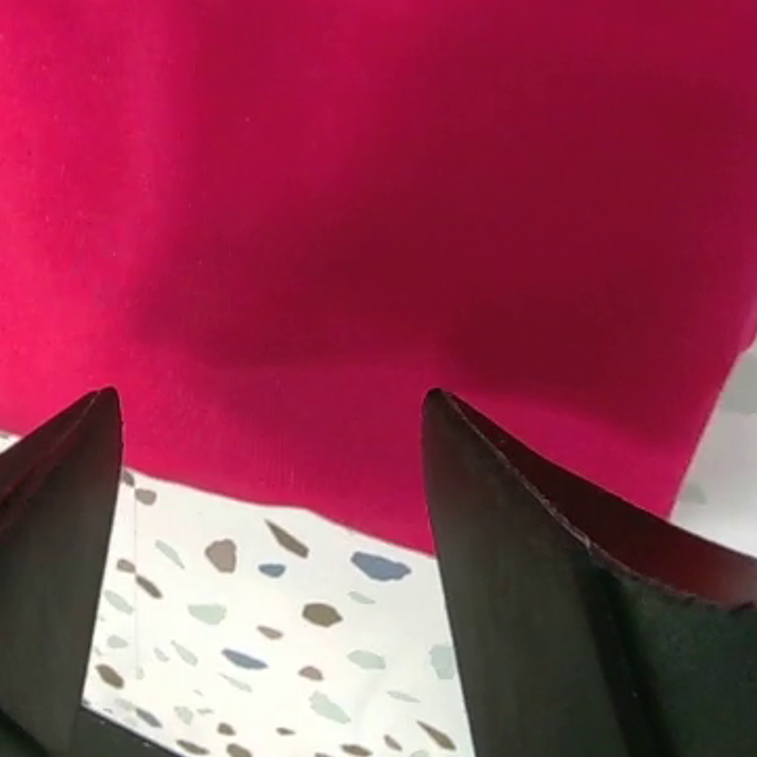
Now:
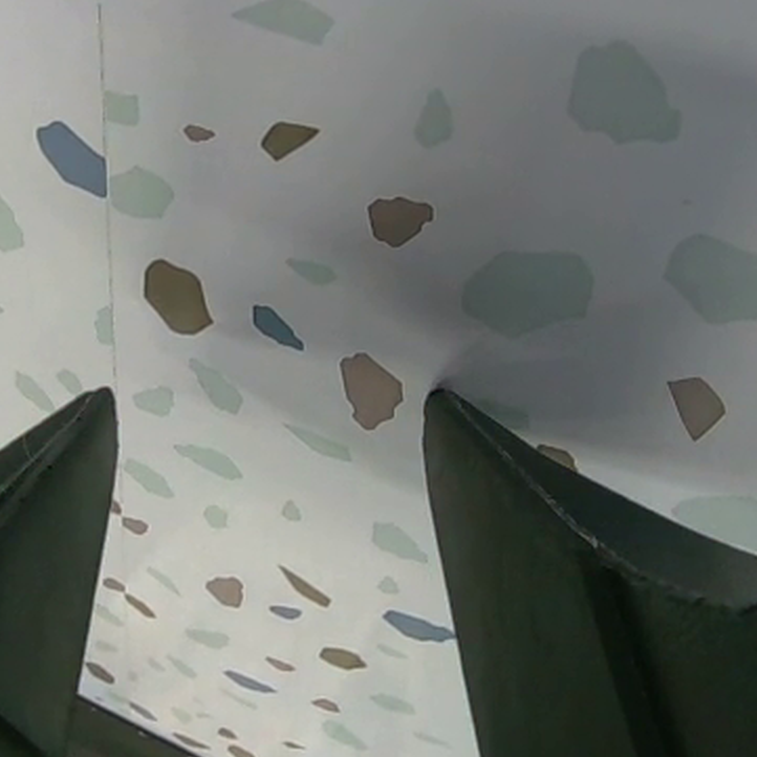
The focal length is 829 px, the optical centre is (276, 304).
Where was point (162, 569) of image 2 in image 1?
[168, 540]
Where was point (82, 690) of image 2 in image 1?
[90, 700]
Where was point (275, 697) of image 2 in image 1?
[267, 673]
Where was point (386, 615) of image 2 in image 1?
[354, 557]
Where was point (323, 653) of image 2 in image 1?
[306, 611]
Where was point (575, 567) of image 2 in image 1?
on the gripper
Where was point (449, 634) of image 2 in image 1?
[406, 570]
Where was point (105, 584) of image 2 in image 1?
[117, 567]
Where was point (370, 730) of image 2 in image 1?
[350, 697]
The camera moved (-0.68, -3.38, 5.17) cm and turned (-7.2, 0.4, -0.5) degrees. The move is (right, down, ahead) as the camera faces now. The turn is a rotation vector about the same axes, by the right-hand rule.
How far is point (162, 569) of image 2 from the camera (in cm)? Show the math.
Same point in image 1: (168, 540)
Lens distortion: small
Without the rotation = (168, 540) rotated by (7.2, -0.4, 0.5) degrees = (164, 430)
Disparity in y = 430 - 569 = -139 px
Pixels from centre = 430 - 304 = 126 px
Depth = (focal length · move down - pixels from centre · move ahead) / disparity = (829 · (-3.38) - 126 · 5.17) / (-139) = (-2802.02 - 651.42) / (-139) = -3453.44 / (-139) = 24.8 cm
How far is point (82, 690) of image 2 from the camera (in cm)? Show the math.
Same point in image 1: (90, 700)
Lens distortion: small
Without the rotation = (90, 700) rotated by (7.2, -0.4, 0.5) degrees = (90, 578)
Disparity in y = 578 - 690 = -112 px
Pixels from centre = 578 - 304 = 274 px
Depth = (focal length · move down - pixels from centre · move ahead) / disparity = (829 · (-3.38) - 274 · 5.17) / (-112) = (-2802.02 - 1416.58) / (-112) = -4218.6 / (-112) = 37.7 cm
